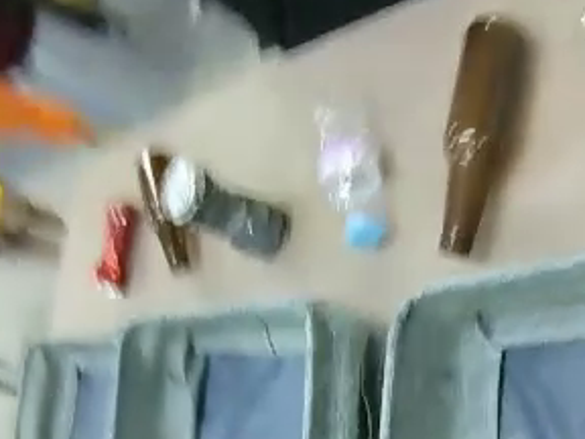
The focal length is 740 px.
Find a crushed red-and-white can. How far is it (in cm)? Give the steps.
Location: (116, 244)
Opposite edges: (108, 288), (122, 204)
Size in pixels = sqrt((122 - 108)^2 + (288 - 204)^2) = 85 px
Real size ≈ 11.9 cm
Distance = focal length * real size / size in pixels = 740 * 11.9 / 85 = 103.6 cm
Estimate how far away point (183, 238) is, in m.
0.890
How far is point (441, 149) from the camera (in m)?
0.631
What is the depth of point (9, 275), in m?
2.659
